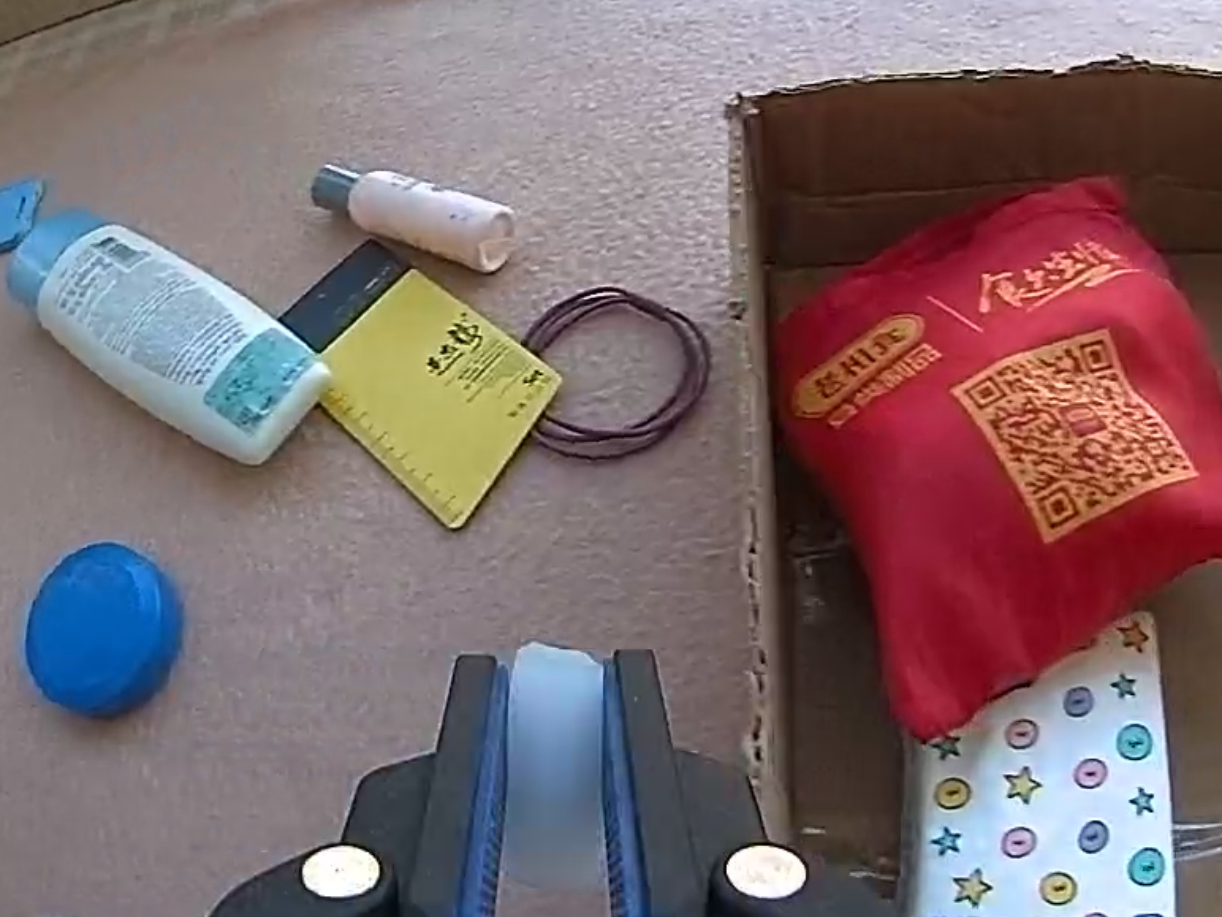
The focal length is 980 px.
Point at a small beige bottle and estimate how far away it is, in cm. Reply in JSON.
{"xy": [413, 213], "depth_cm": 28.5}
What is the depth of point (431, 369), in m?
0.27
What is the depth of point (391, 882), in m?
0.08
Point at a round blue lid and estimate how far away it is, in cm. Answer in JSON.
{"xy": [105, 627], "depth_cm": 24.4}
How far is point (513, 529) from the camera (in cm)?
24.8
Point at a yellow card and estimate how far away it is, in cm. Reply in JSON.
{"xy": [445, 395], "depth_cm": 26.8}
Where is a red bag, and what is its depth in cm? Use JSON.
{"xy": [1015, 426], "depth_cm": 16.1}
